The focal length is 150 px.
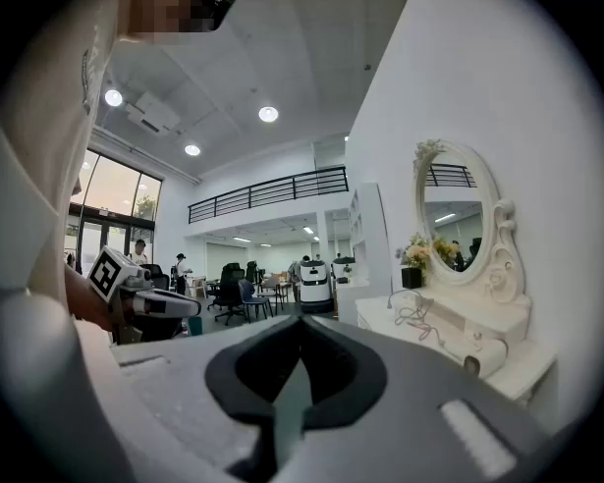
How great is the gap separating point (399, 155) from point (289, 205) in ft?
11.454

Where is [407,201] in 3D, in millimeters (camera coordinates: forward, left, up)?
(1005, -828, 314)

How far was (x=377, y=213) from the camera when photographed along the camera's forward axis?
5.328 ft

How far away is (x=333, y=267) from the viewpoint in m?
3.110

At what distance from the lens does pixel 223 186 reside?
4.998 metres

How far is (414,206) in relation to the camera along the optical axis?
810 millimetres

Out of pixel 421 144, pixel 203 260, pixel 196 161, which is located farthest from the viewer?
pixel 203 260

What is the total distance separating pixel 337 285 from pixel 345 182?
10.841 ft

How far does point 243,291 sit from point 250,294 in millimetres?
259

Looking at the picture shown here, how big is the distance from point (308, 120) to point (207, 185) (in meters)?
4.519

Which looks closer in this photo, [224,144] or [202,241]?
[224,144]

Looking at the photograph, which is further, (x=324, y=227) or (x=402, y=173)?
(x=324, y=227)

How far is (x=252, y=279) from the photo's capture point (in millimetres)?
3589

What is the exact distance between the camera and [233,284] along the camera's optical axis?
300.8 centimetres

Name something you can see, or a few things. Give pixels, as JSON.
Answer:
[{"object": "hair dryer", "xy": [482, 358]}]

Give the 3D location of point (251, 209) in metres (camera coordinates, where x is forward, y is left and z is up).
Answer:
(4.526, 1.595, 1.019)

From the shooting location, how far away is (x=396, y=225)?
4.195ft

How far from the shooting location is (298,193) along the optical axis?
4294mm
